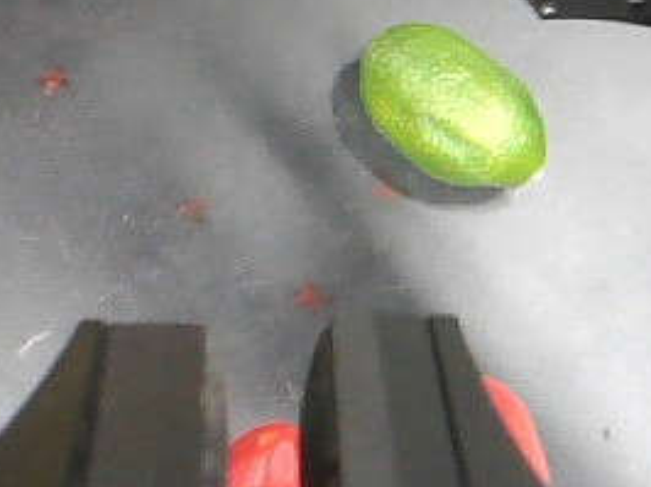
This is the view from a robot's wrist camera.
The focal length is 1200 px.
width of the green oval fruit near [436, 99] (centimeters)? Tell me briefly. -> 5.0 centimeters
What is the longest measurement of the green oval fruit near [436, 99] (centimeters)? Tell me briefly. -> I'd guess 8.2 centimeters.
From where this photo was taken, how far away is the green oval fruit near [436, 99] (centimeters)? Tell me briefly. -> The camera is 46.3 centimeters from the green oval fruit near [436, 99].
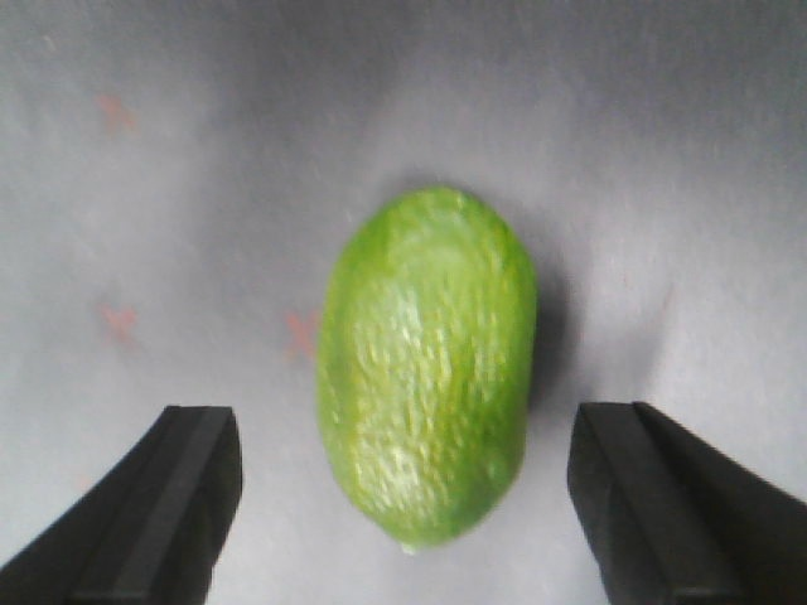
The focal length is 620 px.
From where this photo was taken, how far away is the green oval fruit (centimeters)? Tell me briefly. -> The camera is 12.7 centimeters from the green oval fruit.
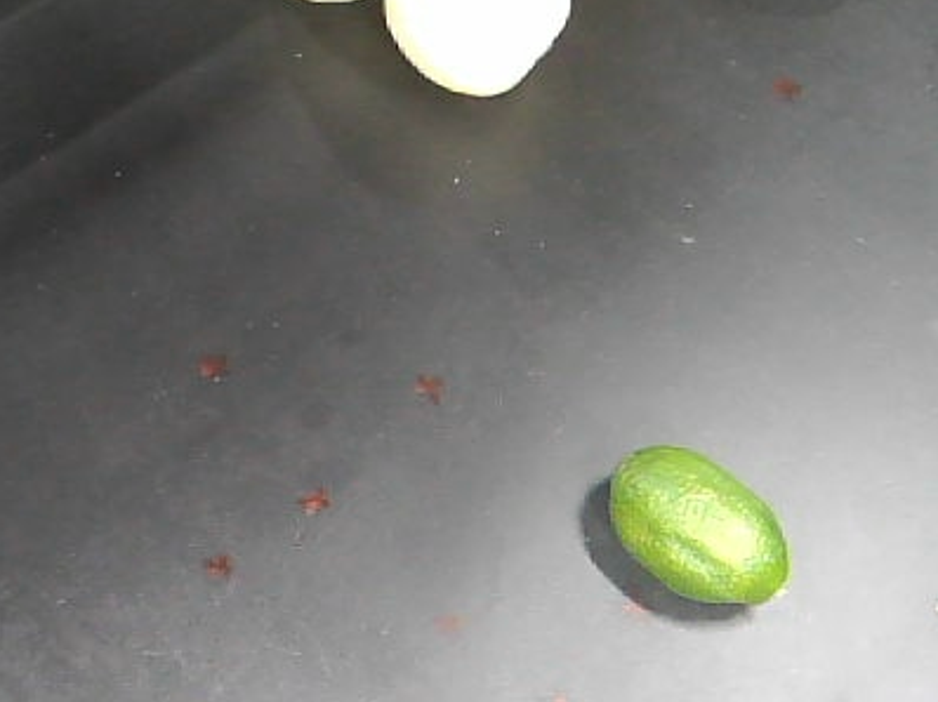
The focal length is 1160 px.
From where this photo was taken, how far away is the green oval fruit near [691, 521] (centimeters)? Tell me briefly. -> The camera is 46.3 centimeters from the green oval fruit near [691, 521].
